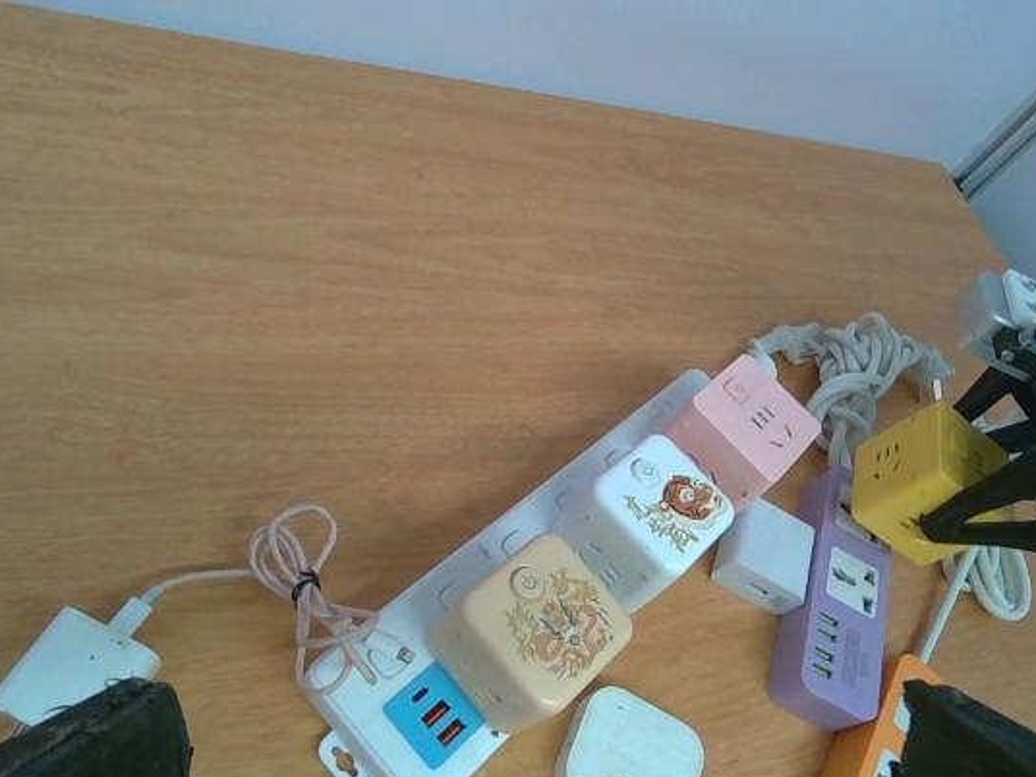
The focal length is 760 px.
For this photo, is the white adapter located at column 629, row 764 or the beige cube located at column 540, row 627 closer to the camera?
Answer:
Should be the beige cube.
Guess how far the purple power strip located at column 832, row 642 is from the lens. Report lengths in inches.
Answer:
Roughly 16 inches from the viewpoint.
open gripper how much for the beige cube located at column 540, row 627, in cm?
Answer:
Approximately 7 centimetres.
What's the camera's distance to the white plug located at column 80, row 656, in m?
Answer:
Maybe 0.29 metres.
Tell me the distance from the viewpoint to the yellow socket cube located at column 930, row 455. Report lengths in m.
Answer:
Approximately 0.40 metres.
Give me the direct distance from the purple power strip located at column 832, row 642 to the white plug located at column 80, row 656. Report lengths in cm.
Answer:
Straight line: 36 centimetres.
